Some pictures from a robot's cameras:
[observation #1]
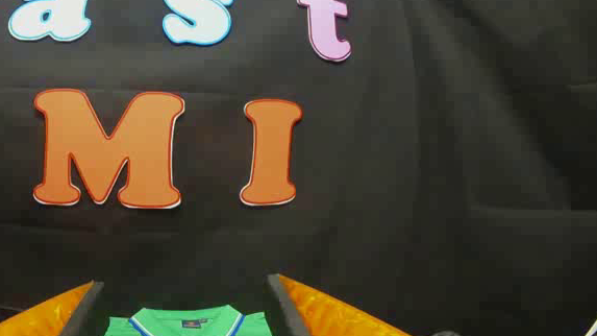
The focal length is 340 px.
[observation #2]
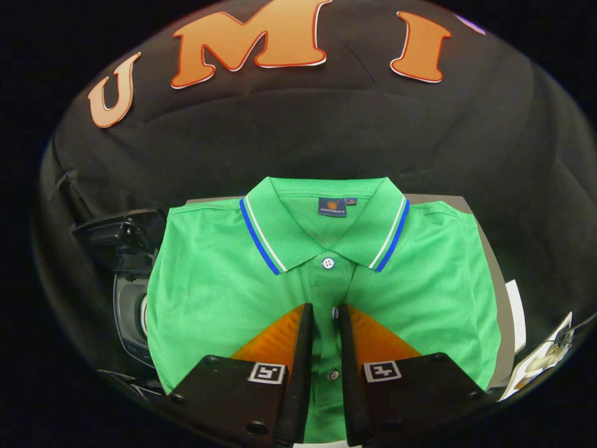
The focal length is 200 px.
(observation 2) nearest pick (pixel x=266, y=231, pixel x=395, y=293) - Pixel x=395, y=293
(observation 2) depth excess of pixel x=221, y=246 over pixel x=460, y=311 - 0.074 meters
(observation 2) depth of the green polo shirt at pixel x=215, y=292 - 0.163 meters
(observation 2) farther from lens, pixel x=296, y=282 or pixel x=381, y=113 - Pixel x=381, y=113
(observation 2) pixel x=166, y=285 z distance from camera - 0.163 meters
